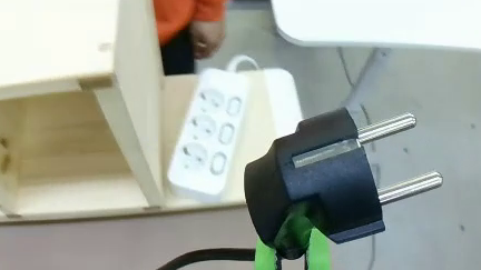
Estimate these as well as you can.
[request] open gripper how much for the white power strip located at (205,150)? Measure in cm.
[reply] Around 7.1 cm across.
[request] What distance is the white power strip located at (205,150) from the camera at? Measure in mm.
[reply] About 485 mm from the camera.
